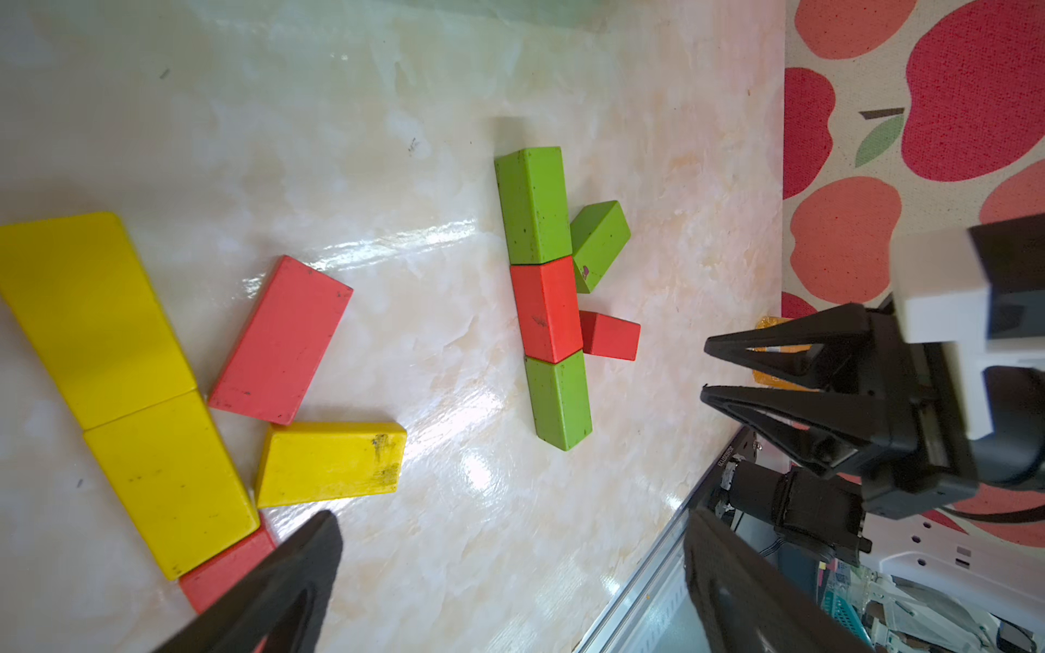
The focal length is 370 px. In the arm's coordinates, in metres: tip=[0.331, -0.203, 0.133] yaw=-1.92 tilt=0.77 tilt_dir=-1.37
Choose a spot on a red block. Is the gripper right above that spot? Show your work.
Red block: pixel (281, 347)
Spot straight below the gripper: (367, 406)
Offset right in the picture ≈ -0.037 m
Offset up in the picture ≈ 0.034 m
Picture right, in the arm's axes = (cos(yaw), sin(yaw)) = (cos(-1.92), sin(-1.92)) = (-0.342, -0.940)
Picture up, in the arm's axes = (-sin(yaw), cos(yaw)) = (0.940, -0.342)
Move = offset right · picture right + offset up · picture up = -0.037 · (-0.342, -0.940) + 0.034 · (0.940, -0.342) = (0.045, 0.023) m
Goal = tip + move = (0.331, -0.203) + (0.045, 0.023) = (0.376, -0.180) m
Length of the move = √(0.045² + 0.023²) = 0.051 m
Lined up (within 0.02 m)? 0.051 ≥ 0.02, so no
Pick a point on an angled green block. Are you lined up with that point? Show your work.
Angled green block: pixel (557, 382)
Spot straight below the gripper: (367, 406)
Offset right in the picture ≈ 0.110 m
Offset up in the picture ≈ -0.001 m
Picture right, in the arm's axes = (cos(yaw), sin(yaw)) = (cos(-1.92), sin(-1.92)) = (-0.342, -0.940)
Picture up, in the arm's axes = (-sin(yaw), cos(yaw)) = (0.940, -0.342)
Move = offset right · picture right + offset up · picture up = 0.110 · (-0.342, -0.940) + (-0.001) · (0.940, -0.342) = (-0.039, -0.103) m
Goal = tip + move = (0.331, -0.203) + (-0.039, -0.103) = (0.292, -0.306) m
Length of the move = √((-0.039)² + (-0.103)²) = 0.110 m
Lined up (within 0.02 m)? 0.110 ≥ 0.02, so no
